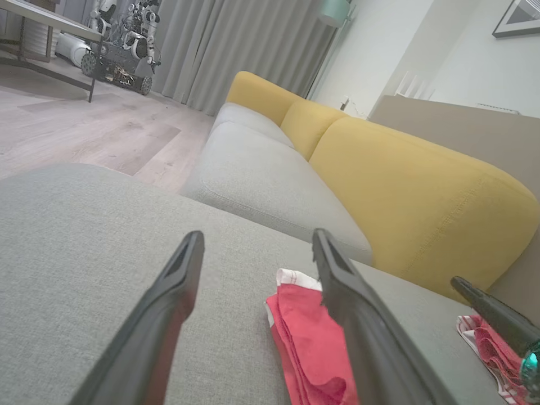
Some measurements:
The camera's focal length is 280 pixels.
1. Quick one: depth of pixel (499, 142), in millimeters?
975 millimeters
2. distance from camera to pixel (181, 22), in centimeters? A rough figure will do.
319 centimeters
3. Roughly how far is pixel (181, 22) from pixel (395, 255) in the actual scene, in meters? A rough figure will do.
3.58 meters
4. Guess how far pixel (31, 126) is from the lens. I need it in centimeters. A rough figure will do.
122 centimeters
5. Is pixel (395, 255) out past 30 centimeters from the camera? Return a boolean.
True
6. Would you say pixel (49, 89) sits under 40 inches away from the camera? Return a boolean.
False
